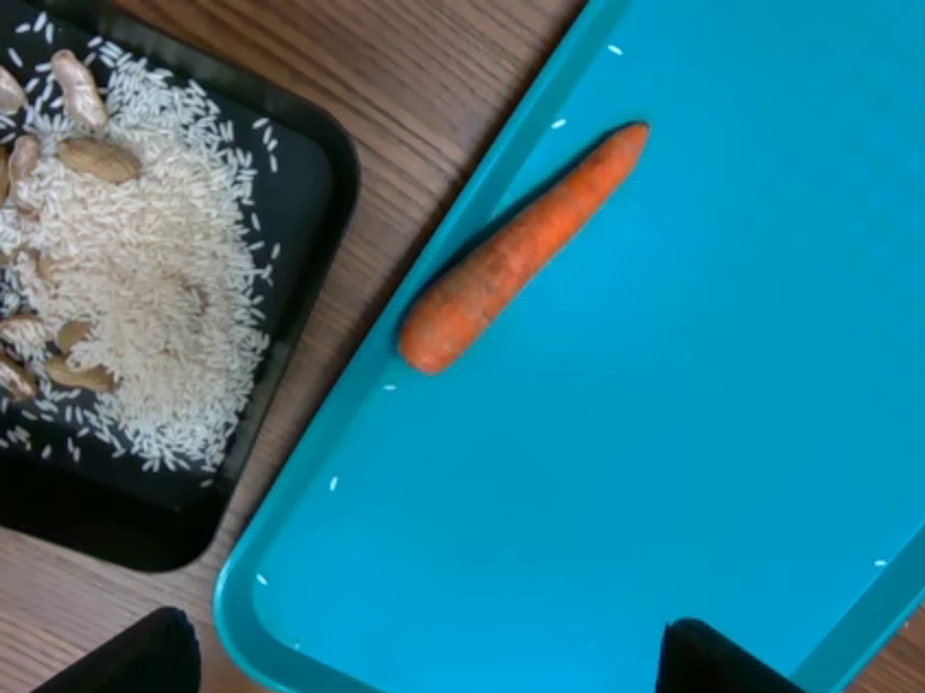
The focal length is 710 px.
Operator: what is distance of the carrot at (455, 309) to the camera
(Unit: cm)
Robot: Roughly 27.0 centimetres.
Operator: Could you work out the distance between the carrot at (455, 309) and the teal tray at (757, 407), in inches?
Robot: Roughly 6.1 inches.
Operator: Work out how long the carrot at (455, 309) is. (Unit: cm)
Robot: Roughly 13.0 centimetres.
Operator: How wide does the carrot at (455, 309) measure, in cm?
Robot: Roughly 2.1 centimetres.
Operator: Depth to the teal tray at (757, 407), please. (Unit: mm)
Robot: Roughly 324 millimetres.
